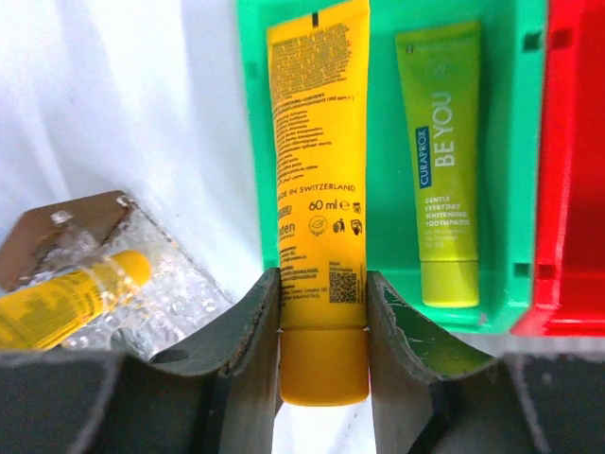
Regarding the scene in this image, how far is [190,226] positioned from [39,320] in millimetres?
111

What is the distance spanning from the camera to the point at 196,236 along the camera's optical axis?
30.1 centimetres

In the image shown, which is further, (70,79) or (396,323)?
(70,79)

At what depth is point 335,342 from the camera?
0.407ft

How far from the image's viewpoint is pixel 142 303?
1.080 ft

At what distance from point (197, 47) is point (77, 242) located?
5.55 inches

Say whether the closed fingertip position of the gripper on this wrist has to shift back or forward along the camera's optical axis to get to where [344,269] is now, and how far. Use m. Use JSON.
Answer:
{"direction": "back", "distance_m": 0.018}

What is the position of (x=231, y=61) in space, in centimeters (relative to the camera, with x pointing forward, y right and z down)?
(26.0, -4.5, -10.5)

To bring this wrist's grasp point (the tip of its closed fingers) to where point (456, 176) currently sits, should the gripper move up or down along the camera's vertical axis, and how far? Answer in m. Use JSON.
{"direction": "up", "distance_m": 0.044}

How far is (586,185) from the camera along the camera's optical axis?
213mm

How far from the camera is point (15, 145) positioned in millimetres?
330

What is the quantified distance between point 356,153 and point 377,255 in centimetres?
12.8

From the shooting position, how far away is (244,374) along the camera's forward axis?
0.07 m

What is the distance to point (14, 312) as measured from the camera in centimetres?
21.1

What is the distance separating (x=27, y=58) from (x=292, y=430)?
337 millimetres

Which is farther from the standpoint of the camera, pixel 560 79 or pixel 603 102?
pixel 603 102

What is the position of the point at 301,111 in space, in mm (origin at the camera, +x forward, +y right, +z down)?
(150, 0, -43)

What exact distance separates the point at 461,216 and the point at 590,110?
3.74 inches

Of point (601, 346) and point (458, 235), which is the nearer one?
point (458, 235)

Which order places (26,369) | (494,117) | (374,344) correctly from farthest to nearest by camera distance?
(494,117) → (374,344) → (26,369)

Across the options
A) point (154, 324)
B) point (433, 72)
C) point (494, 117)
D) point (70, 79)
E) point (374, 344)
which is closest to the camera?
point (374, 344)

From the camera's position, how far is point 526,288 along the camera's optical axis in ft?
0.54

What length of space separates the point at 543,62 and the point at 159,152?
0.24 m

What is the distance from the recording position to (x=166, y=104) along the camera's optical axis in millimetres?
281

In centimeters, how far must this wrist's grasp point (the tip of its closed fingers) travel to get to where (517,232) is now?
8.1

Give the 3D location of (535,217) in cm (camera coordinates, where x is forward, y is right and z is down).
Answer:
(15.7, 9.4, -0.4)

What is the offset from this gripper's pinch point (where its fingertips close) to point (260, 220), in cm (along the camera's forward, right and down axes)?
(4.5, -2.9, -2.2)
